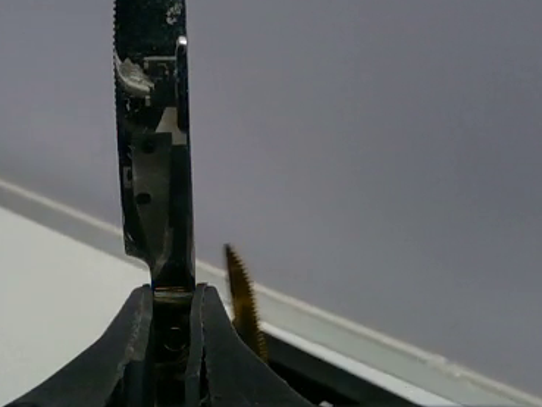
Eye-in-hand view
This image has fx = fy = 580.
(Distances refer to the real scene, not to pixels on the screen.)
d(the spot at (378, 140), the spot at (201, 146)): 14.2cm
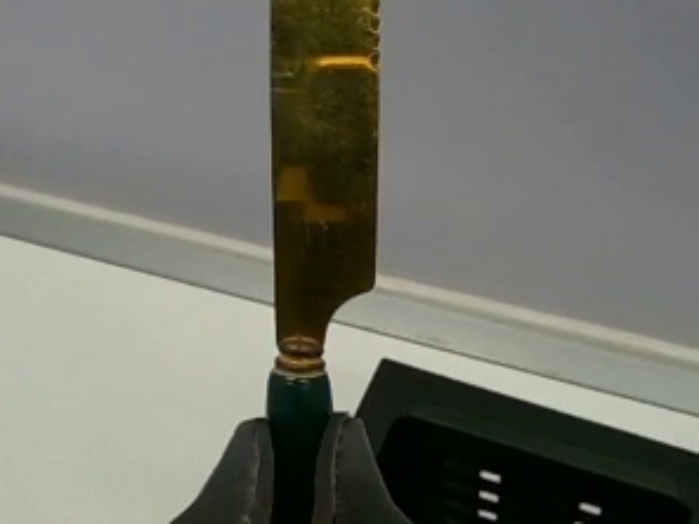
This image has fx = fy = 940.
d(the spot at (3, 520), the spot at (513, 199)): 24.6cm
